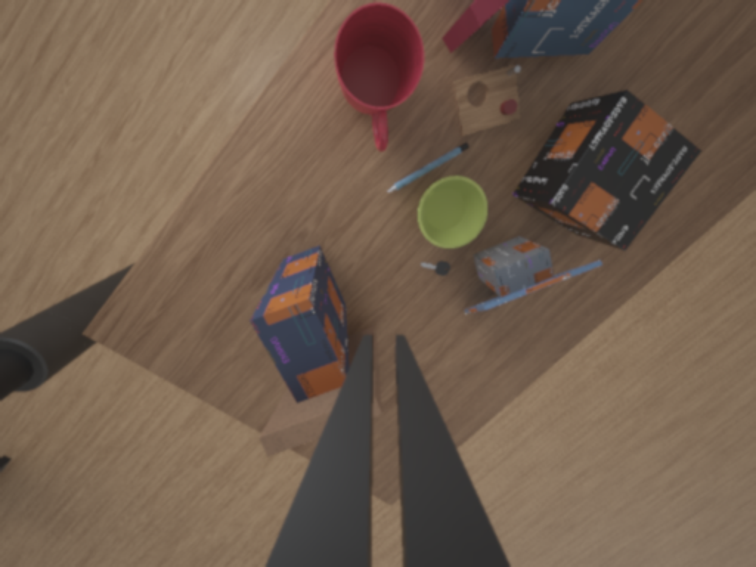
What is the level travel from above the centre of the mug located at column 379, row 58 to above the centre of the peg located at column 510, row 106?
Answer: 18 centimetres
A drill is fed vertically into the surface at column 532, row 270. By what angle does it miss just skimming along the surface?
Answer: 90 deg
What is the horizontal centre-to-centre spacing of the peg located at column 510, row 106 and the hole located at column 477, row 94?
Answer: 4 centimetres
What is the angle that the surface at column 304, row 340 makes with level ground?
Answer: 0 deg
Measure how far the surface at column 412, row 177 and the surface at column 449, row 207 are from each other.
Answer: 7 centimetres
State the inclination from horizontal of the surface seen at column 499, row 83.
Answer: 1 deg
